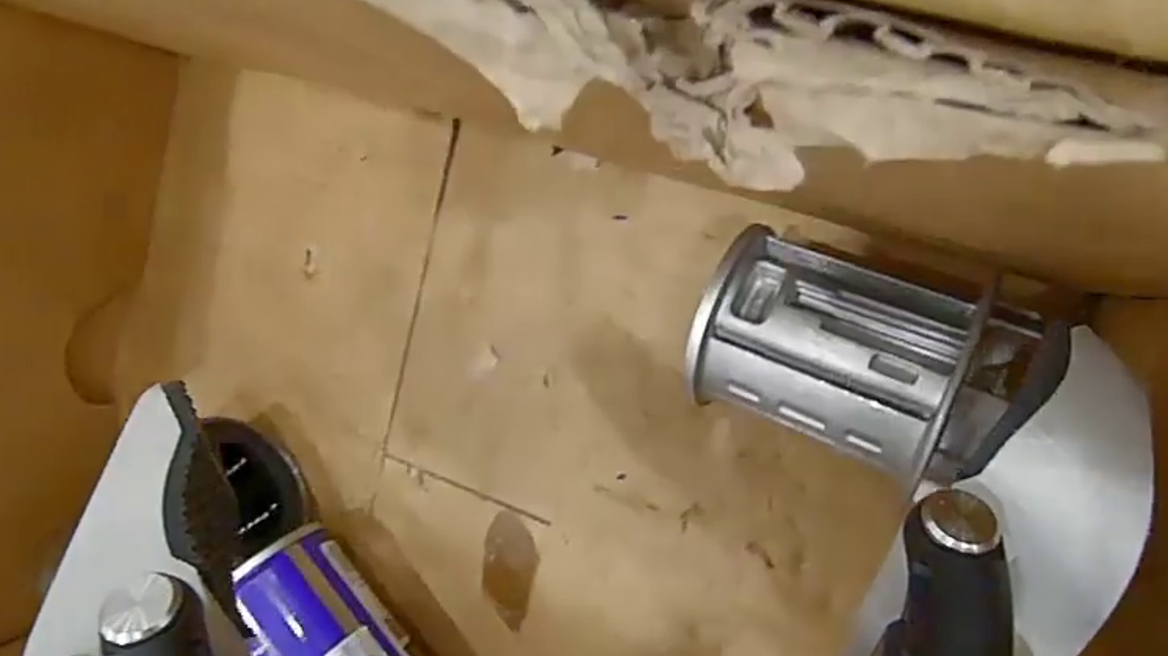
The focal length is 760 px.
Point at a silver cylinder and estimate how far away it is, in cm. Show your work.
Position in the image: (827, 364)
Edges: (834, 447), (907, 279)
Size in the image = sqrt((907 - 834)^2 + (447 - 279)^2) = 183 px
Actual size: about 3.8 cm
Depth = focal length * actual size / size in the image = 760 * 3.8 / 183 = 15.8 cm
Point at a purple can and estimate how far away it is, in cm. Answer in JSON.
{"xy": [370, 653], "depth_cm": 22.3}
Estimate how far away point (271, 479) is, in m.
0.25
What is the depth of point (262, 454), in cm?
24.9
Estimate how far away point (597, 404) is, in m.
0.22
